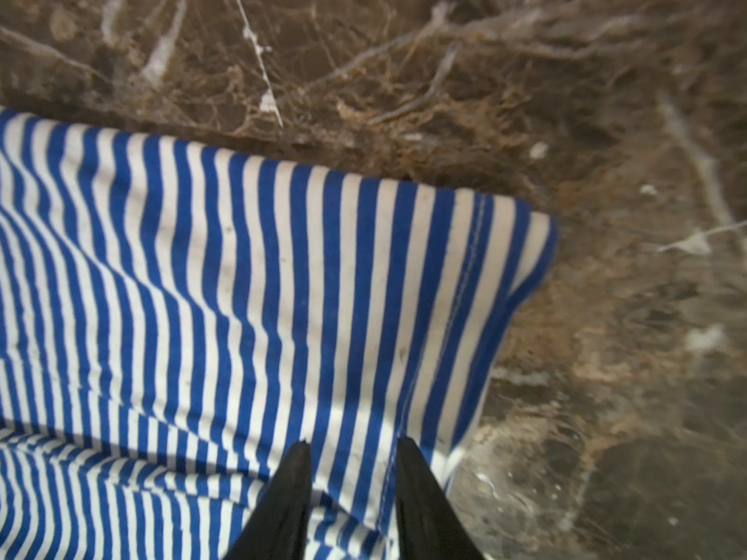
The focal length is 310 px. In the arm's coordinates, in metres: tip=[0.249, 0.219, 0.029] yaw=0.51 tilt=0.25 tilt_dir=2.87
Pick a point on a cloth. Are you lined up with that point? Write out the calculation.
Cloth: at (174, 306)
Where the gripper would land: (362, 423)
Offset right in the image ≈ -0.067 m
Offset up in the image ≈ 0.035 m
Image right, in the arm's axes = (cos(yaw), sin(yaw)) = (cos(0.51), sin(0.51)) = (0.873, 0.488)
Image up, in the arm's axes = (-sin(yaw), cos(yaw)) = (-0.488, 0.873)
Move = offset right * image right + offset up * image up = -0.067 * (0.873, 0.488) + 0.035 * (-0.488, 0.873) = (-0.076, -0.002) m
New position = tip + move = (0.249, 0.219) + (-0.076, -0.002) = (0.173, 0.217) m
Length of the move = sqrt((-0.076)^2 + (-0.002)^2) = 0.076 m
Lined up (within 0.02 m)? 0.076 >= 0.02, so no
